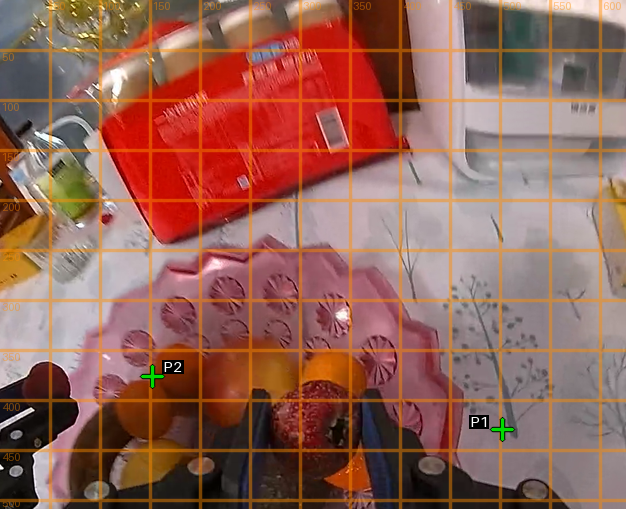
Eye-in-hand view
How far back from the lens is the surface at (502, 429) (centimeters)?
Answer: about 18.6cm
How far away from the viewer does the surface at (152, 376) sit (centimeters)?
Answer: about 21.4cm
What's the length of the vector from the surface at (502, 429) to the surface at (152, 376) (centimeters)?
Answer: about 24.2cm
